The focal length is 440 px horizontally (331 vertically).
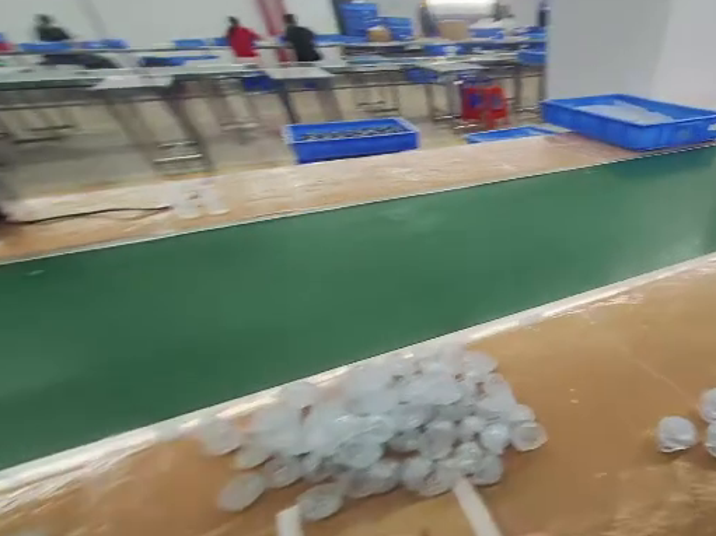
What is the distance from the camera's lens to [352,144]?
2339 mm

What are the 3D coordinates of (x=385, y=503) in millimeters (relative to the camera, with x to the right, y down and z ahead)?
(29, 291, 432)

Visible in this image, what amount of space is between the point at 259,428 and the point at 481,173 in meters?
0.957

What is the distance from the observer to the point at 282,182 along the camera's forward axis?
1.447 m

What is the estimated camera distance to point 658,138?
3.855 feet

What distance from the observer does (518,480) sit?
1.338ft

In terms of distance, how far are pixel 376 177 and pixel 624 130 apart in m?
0.826

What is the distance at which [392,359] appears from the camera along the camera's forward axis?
585 millimetres

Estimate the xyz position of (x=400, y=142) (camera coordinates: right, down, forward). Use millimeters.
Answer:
(215, -818, 2181)

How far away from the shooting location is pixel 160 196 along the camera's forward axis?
1280mm

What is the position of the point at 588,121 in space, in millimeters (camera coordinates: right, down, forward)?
(784, -693, 1360)

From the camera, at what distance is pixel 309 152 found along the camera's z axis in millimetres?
2402

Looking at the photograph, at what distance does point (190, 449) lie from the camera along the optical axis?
0.552 metres

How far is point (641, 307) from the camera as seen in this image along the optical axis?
0.553 metres
